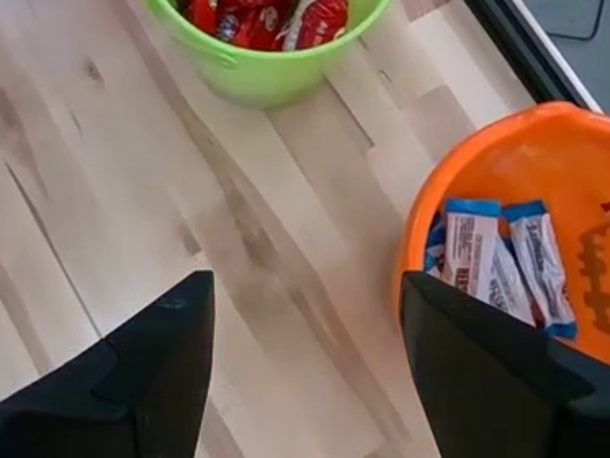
Looking at this photo, would you say pixel (592,187) is nearer to the camera than pixel (31,110)? Answer yes or no. Answer: Yes
Find the depth of the orange bucket at (568,246). Give it in cm. Answer: Approximately 35.1 centimetres
What distance separates pixel (100,301) from the camera in cm? Answer: Approximately 35.0 centimetres
Measure how far pixel (31,110) and the orange bucket at (568,246) are from each other. Give it in cm. Answer: Approximately 37.4 centimetres
